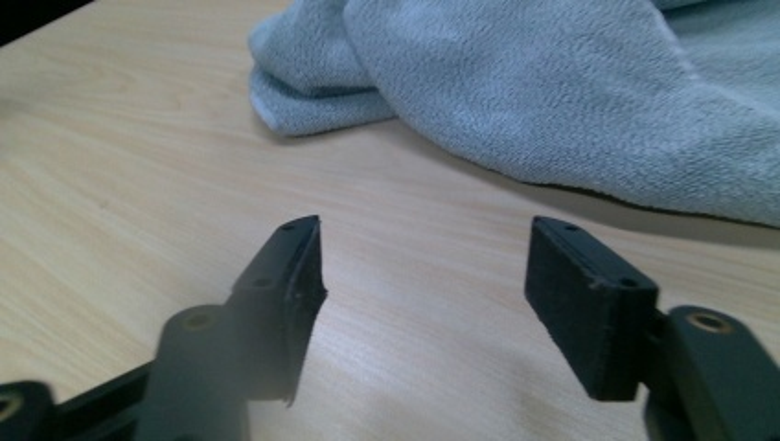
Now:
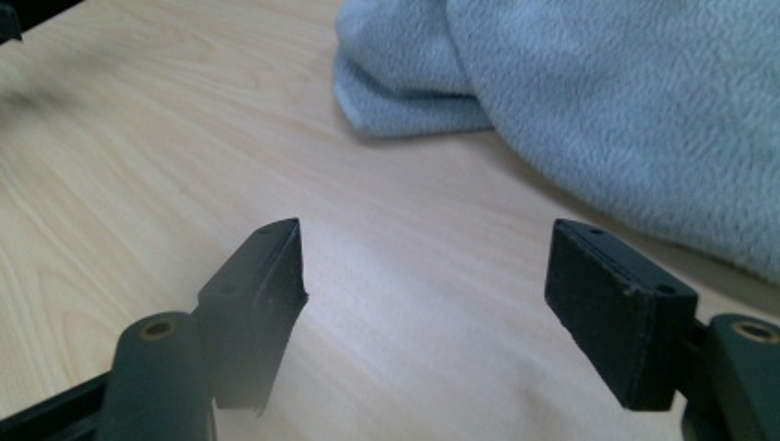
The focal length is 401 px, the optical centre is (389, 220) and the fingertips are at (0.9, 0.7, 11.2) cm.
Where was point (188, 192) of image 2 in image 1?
[108, 206]
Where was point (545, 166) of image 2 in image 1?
[439, 136]
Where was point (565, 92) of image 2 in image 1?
[449, 73]
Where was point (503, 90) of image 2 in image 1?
[395, 76]
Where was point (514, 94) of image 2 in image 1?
[405, 77]
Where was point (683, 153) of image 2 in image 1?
[543, 106]
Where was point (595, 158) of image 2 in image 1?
[479, 123]
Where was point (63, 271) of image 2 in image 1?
out of view
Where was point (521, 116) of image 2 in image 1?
[413, 96]
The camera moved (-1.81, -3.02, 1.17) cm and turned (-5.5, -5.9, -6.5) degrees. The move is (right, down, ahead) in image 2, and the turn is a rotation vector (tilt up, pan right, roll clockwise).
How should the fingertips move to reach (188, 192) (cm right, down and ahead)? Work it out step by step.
In image 1: (108, 206)
Lens distortion: small
Without the rotation = (108, 206) rotated by (5.5, 5.9, 6.5) degrees = (168, 141)
Shift in y = 141 - 192 = -51 px
Pixels from centre = 141 - 220 = -79 px
Depth = (focal length * move down - pixels from centre * move ahead) / shift = (401 * (-3.02) - (-79) * 1.17) / (-51) = (-1211.02 - (-92.43)) / (-51) = -1118.59 / (-51) = 21.9 cm
Right of the camera = (x - centre x) * depth / focal length = (188 - 389) * 21.9 / 401 = -11.0 cm
Down from the camera = (y - centre y) * depth / focal length = (192 - 220) * 21.9 / 401 = -1.5 cm
Offset = (right, down, depth) - fingertips = (-11.0, -1.5, 21.9) - (0.9, 0.7, 11.2) = (-11.9, -2.2, 10.7) cm
Would the fingertips close on that exact spot? no
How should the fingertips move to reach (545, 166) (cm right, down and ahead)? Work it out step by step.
In image 1: (439, 136)
Lens distortion: small
Without the rotation = (439, 136) rotated by (5.5, 5.9, 6.5) degrees = (495, 102)
Shift in y = 102 - 166 = -64 px
Pixels from centre = 102 - 220 = -118 px
Depth = (focal length * move down - pixels from centre * move ahead) / shift = (401 * (-3.02) - (-118) * 1.17) / (-64) = (-1211.02 - (-138.06)) / (-64) = -1072.96 / (-64) = 16.8 cm
Right of the camera = (x - centre x) * depth / focal length = (545 - 389) * 16.8 / 401 = 6.5 cm
Down from the camera = (y - centre y) * depth / focal length = (166 - 220) * 16.8 / 401 = -2.3 cm
Offset = (right, down, depth) - fingertips = (6.5, -2.3, 16.8) - (0.9, 0.7, 11.2) = (5.6, -3.0, 5.6) cm
Would the fingertips close on that exact spot? no
